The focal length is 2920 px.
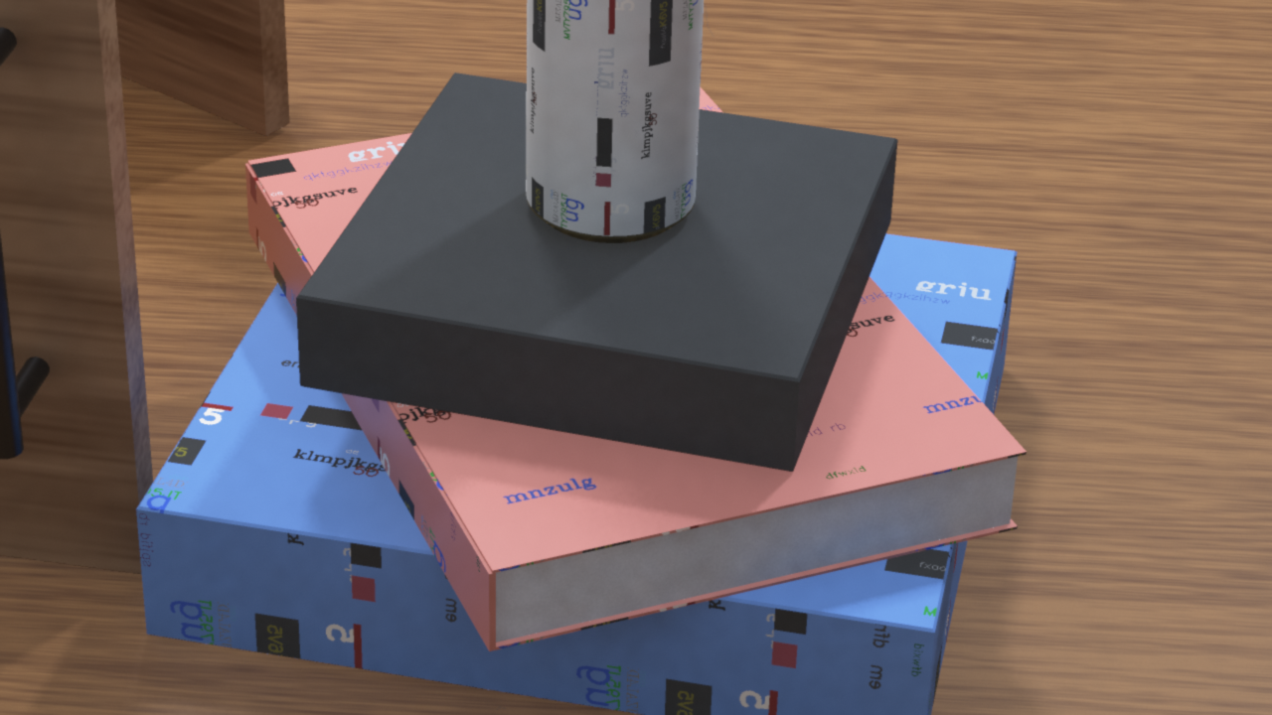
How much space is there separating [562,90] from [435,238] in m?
0.07

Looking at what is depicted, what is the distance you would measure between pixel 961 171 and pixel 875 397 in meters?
0.30

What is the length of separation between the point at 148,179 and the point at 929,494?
0.41m

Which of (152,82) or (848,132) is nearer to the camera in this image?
(848,132)

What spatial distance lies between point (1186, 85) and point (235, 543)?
531 millimetres

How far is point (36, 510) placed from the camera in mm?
922

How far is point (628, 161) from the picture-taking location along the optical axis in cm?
87.8

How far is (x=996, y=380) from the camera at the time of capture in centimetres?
100.1

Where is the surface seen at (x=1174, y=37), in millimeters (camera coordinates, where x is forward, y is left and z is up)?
(1274, -235, 140)

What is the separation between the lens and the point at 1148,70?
4.092 feet

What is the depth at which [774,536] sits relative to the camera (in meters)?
0.85

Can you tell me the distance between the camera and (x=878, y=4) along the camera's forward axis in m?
1.29

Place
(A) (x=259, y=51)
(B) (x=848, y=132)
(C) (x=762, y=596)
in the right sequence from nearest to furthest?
(C) (x=762, y=596)
(B) (x=848, y=132)
(A) (x=259, y=51)

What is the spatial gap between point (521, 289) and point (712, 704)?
137 millimetres

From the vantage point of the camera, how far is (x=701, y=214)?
91.3 cm

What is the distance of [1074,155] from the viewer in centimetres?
118.2

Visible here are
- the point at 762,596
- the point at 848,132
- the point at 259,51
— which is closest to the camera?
the point at 762,596

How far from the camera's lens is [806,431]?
86.6 centimetres

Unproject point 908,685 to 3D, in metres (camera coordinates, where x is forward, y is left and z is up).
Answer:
(0.852, -0.080, -0.096)

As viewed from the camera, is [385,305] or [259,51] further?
[259,51]

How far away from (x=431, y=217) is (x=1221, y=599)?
0.28m

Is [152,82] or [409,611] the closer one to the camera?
[409,611]

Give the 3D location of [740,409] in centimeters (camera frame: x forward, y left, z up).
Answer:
(84.7, -3.0, -1.5)
